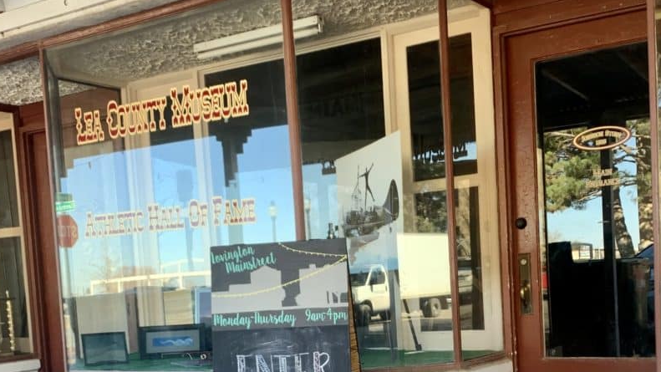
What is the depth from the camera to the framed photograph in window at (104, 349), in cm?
577.7
